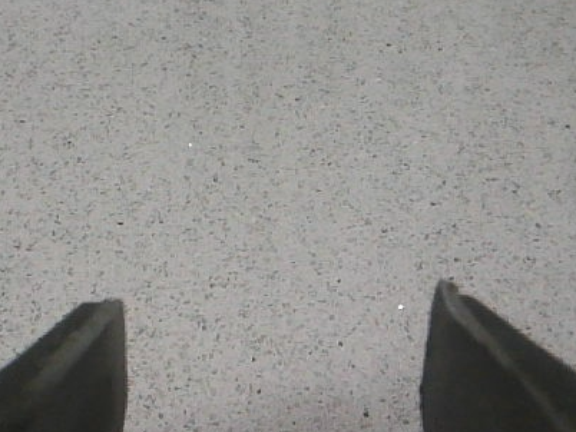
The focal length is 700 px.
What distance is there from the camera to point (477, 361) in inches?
3.89

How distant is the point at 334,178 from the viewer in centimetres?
38.1

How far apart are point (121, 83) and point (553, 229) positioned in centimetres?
25.6

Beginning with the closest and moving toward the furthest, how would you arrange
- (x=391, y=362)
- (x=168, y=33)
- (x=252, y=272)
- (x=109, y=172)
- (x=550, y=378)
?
1. (x=550, y=378)
2. (x=391, y=362)
3. (x=252, y=272)
4. (x=109, y=172)
5. (x=168, y=33)

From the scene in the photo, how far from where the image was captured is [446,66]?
0.425 metres

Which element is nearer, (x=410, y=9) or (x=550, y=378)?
(x=550, y=378)

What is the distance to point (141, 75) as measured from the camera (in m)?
0.419

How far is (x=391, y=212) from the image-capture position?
37.0 centimetres

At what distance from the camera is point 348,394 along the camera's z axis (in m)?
0.320

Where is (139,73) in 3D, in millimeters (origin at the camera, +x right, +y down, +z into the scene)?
(-90, -86, 420)

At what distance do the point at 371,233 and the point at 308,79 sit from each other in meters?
0.112

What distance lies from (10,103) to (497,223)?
0.282m

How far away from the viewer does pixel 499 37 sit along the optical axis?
1.441ft

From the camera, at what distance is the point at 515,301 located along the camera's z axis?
34.5 centimetres

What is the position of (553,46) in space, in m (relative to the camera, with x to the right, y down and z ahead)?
(0.164, -0.105, 0.435)

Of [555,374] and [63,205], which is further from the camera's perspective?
[63,205]

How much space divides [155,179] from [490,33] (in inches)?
9.02

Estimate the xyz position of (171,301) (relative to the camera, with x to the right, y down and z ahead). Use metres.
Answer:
(-0.057, 0.041, 0.342)

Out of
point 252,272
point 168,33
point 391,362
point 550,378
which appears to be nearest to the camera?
point 550,378

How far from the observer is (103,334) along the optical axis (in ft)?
0.346

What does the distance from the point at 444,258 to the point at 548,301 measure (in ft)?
0.169

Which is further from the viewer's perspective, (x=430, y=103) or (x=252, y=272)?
(x=430, y=103)
